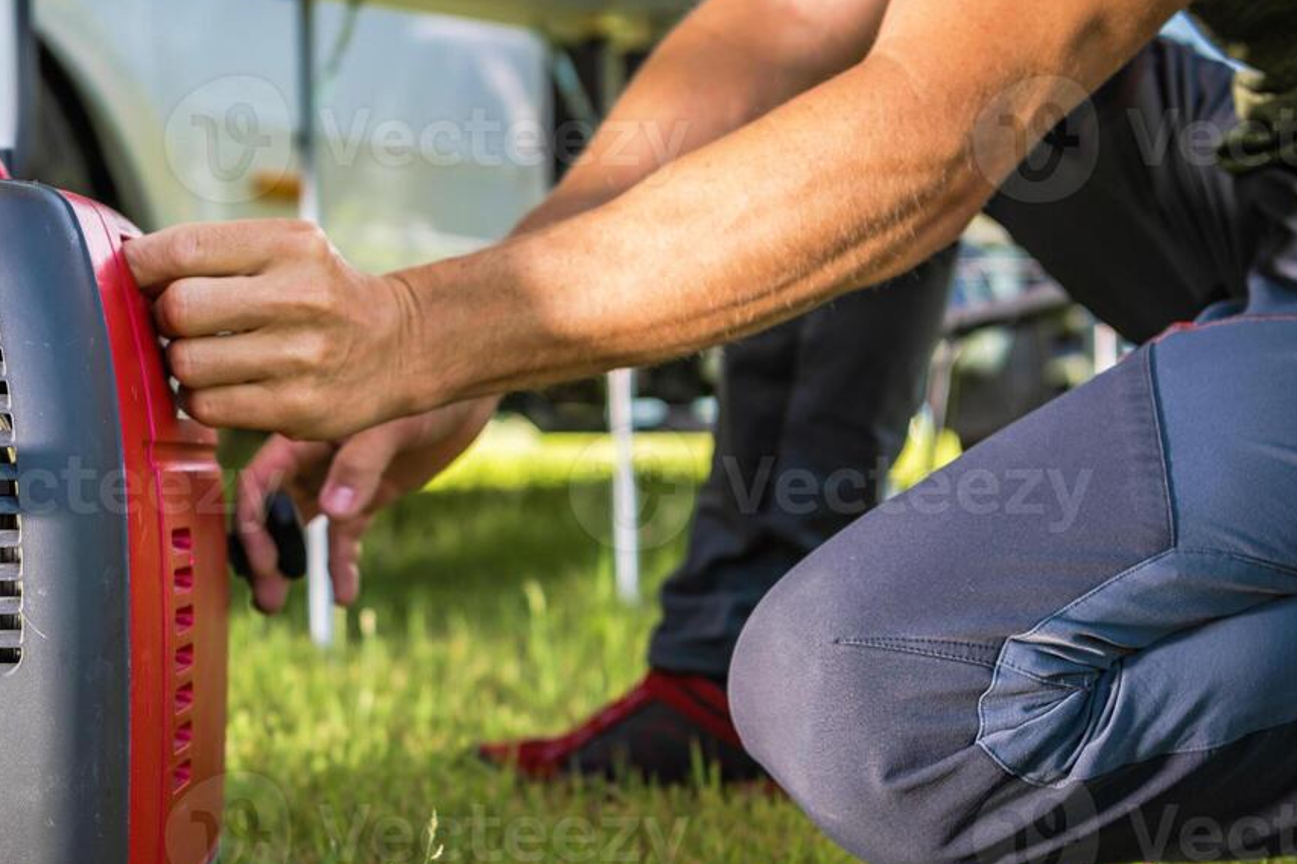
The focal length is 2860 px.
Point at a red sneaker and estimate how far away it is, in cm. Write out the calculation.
Location: (642, 738)
Edges: (479, 753), (736, 729)
Size in pixels = sqrt((736 - 479)^2 + (753 - 729)^2) = 258 px
Actual size ≈ 17.5 cm
Distance from the camera = focal length * actual size / size in pixels = 2860 * 17.5 / 258 = 194.0 cm
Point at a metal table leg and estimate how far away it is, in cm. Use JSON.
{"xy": [309, 210], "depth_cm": 266.7}
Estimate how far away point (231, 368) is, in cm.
138.4
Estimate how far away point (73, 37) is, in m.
2.591
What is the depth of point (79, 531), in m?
1.314
